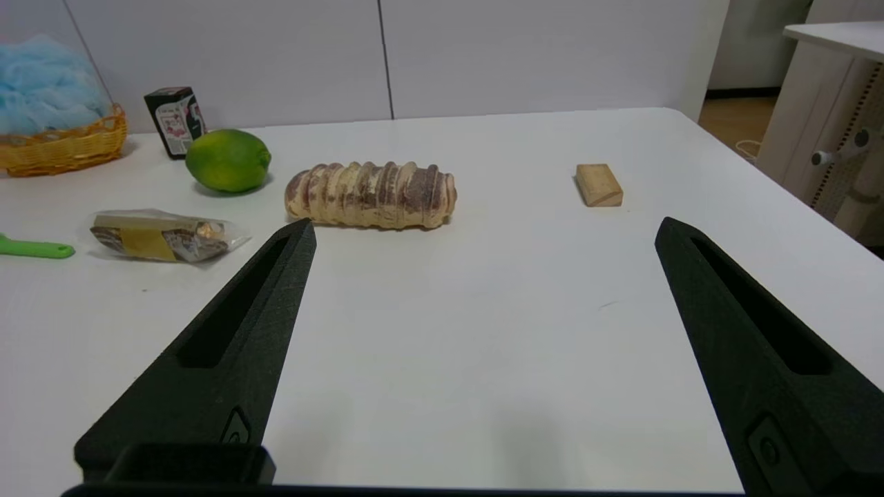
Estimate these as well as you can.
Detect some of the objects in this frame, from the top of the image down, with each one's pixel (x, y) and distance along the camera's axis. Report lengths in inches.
small black box: [175, 113]; 20.8 in
orange wicker basket: [101, 141]; 21.3 in
small wooden block: [597, 184]; 16.1 in
brown ridged cylinder: [391, 195]; 14.6 in
wrapped snack bar: [152, 234]; 13.8 in
green plastic handle: [7, 246]; 15.5 in

